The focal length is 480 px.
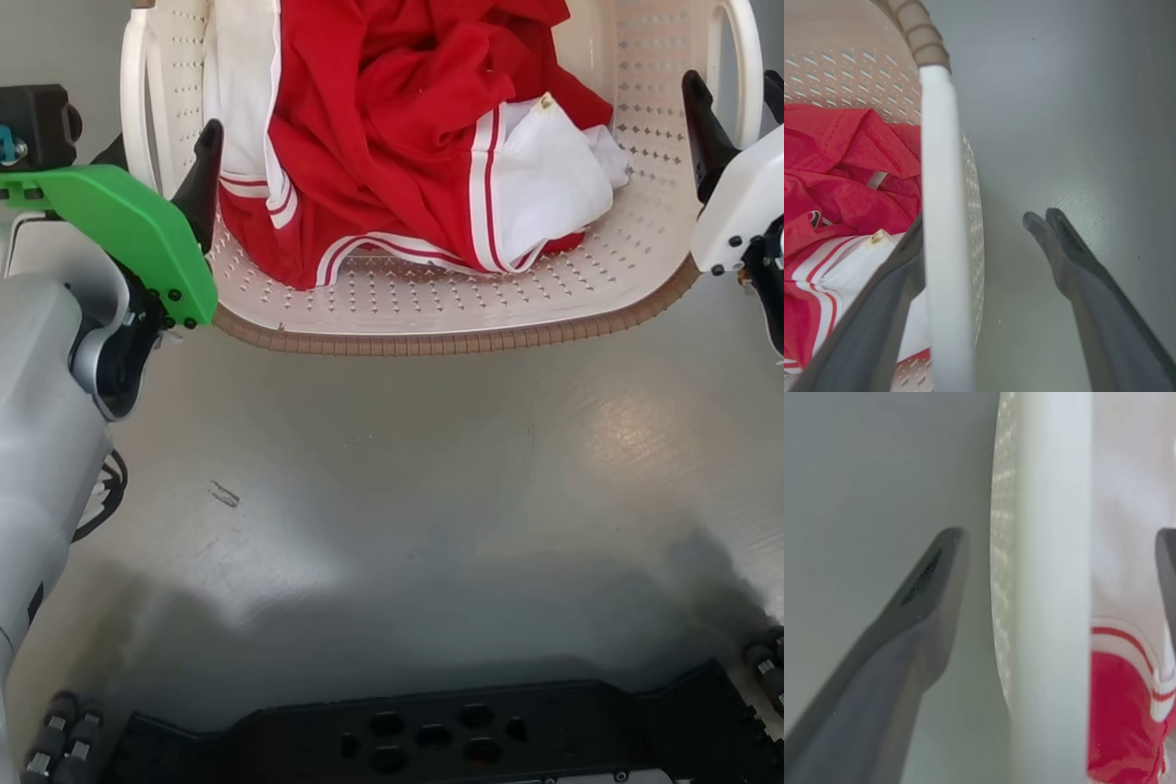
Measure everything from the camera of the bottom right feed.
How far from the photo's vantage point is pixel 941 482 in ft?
0.71

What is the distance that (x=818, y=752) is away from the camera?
0.07 metres

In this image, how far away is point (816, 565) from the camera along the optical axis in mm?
218

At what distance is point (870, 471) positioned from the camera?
21.6cm

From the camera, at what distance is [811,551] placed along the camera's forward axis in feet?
0.71

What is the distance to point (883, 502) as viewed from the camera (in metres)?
0.22

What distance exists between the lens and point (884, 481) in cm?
21.6

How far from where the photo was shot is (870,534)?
21.8 cm
